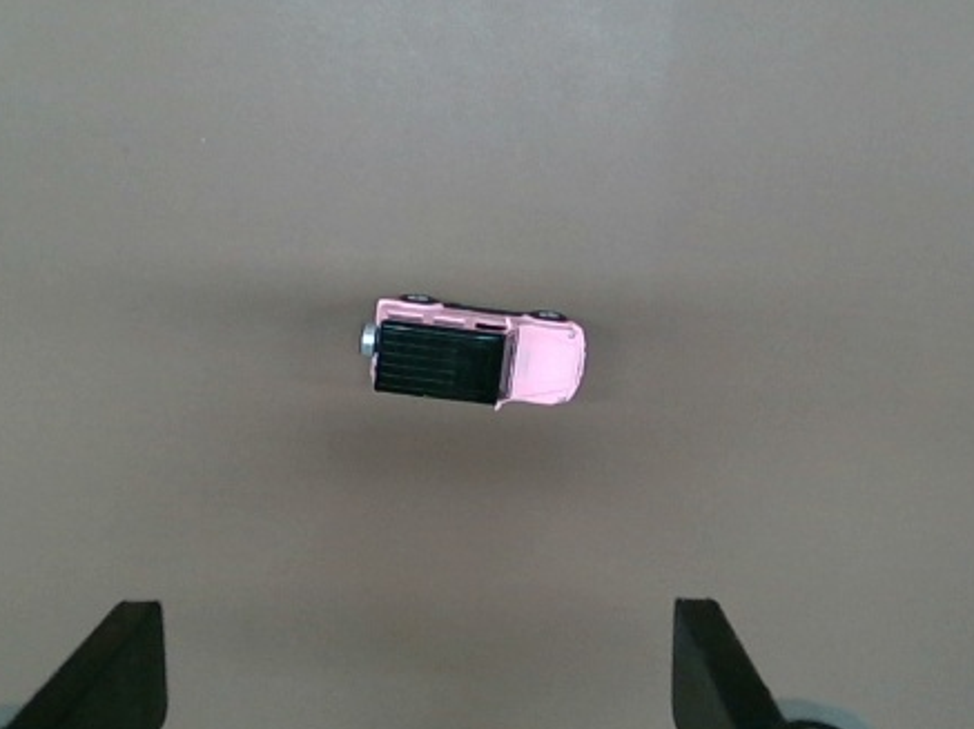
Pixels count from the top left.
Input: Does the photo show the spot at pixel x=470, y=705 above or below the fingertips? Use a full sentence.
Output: The spot at pixel x=470, y=705 appears below the fingertips in the photo.
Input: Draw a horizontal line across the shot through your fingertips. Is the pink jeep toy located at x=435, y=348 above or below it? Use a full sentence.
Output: In the shot, the pink jeep toy located at x=435, y=348 is above the fingertips.
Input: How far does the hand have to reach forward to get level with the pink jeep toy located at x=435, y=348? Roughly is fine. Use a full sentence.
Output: The remaining forward travel before the fingers are even with the pink jeep toy located at x=435, y=348 is 0.32 m.
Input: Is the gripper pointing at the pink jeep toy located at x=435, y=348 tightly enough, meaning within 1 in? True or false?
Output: True.
